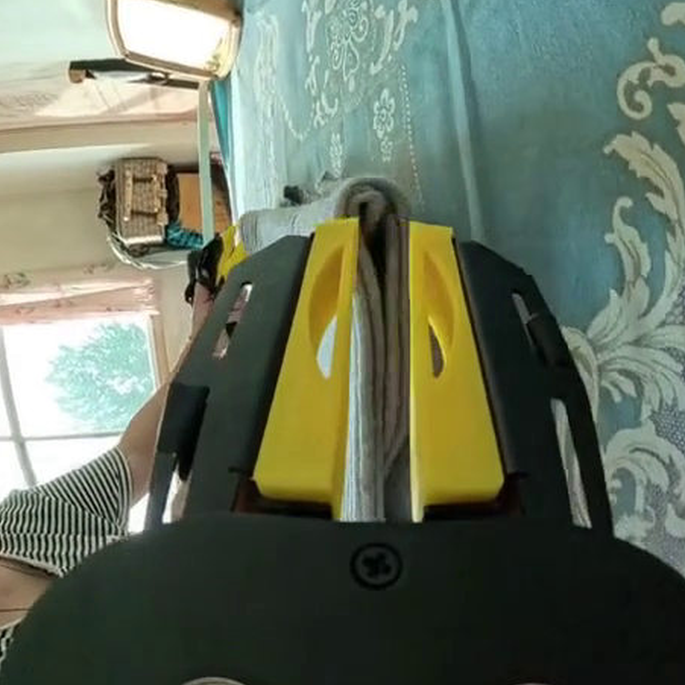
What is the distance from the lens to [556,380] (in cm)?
7.6

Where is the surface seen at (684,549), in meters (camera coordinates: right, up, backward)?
(0.116, -0.082, -0.114)

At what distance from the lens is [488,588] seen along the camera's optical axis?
0.163 feet

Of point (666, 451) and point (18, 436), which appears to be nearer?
point (666, 451)

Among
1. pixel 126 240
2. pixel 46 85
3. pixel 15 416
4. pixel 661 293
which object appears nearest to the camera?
pixel 661 293

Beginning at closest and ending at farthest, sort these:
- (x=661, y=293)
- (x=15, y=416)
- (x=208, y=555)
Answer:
(x=208, y=555), (x=661, y=293), (x=15, y=416)

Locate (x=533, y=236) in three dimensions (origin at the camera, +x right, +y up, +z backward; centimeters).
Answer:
(8.1, 4.3, -16.4)

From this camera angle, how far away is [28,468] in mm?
3224

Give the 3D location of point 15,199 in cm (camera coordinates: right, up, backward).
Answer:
(-251.1, 91.1, -256.9)

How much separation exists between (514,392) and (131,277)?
3.331 metres

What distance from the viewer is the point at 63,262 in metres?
2.800

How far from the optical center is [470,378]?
7.9cm

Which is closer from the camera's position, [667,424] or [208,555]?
[208,555]

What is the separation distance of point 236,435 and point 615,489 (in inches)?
5.84

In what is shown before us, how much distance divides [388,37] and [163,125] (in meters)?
2.199

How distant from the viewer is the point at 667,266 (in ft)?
0.358

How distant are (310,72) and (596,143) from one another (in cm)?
39.3

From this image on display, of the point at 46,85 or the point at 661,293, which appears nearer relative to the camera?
the point at 661,293

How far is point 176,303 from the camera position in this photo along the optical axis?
3.154 metres

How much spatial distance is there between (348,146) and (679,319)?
1.007ft

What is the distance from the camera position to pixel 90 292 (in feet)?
9.497

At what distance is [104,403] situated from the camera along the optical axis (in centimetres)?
334.8

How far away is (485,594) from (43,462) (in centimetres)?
434.1
